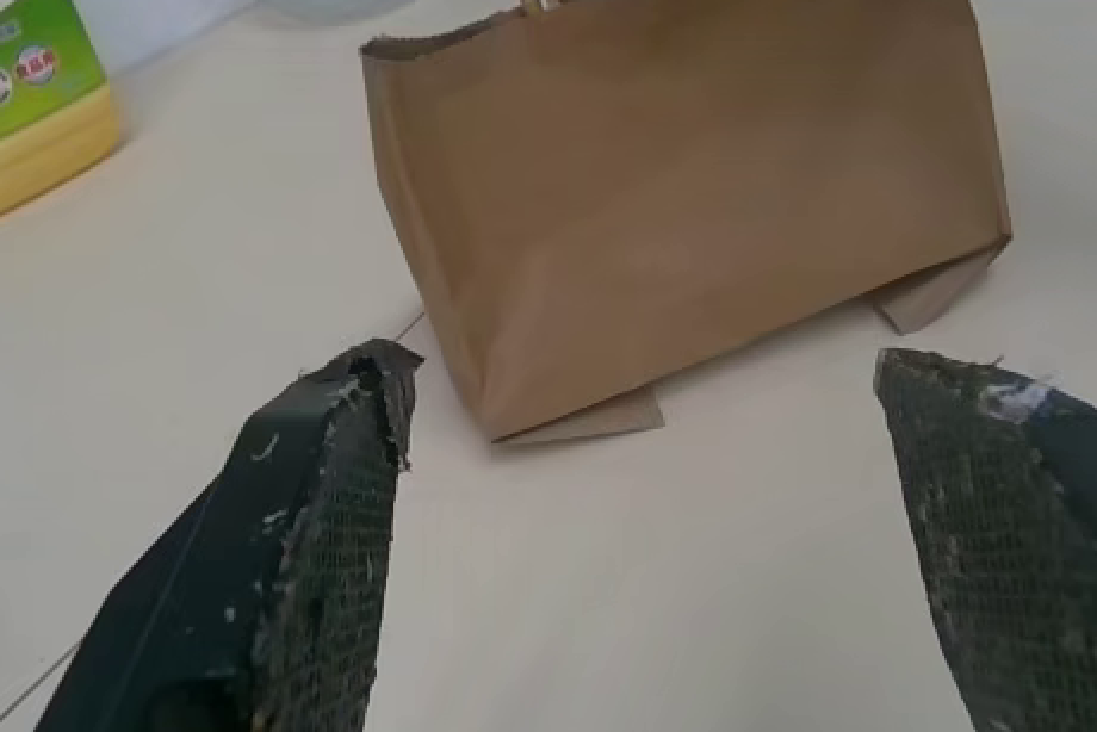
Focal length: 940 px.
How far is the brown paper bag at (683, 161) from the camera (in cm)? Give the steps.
True size: about 20.6 cm
Endpoints: (399, 237), (987, 81)
Size in the image = sqrt((987 - 399)^2 + (237 - 81)^2) = 608 px
Distance from the camera = focal length * true size / size in the image = 940 * 20.6 / 608 = 31.8 cm
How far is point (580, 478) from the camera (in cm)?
30.1
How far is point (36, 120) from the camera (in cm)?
50.8
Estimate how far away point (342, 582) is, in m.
0.074
